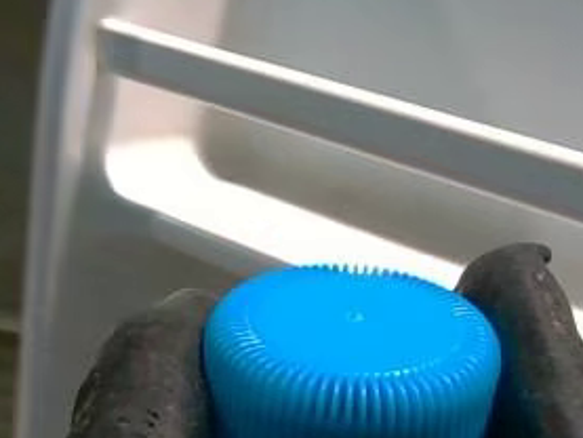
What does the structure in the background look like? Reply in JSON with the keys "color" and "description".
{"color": "white", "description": "a smooth panel or compartment with a raised ledge running across it"}

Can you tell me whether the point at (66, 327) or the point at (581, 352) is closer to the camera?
the point at (581, 352)

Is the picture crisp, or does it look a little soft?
A little soft and grainy

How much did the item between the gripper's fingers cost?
Can't tell from the photo

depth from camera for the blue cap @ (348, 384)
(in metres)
0.071 m

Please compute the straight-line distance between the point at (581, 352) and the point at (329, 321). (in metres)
0.024 m

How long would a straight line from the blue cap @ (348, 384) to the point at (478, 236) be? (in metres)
0.168 m

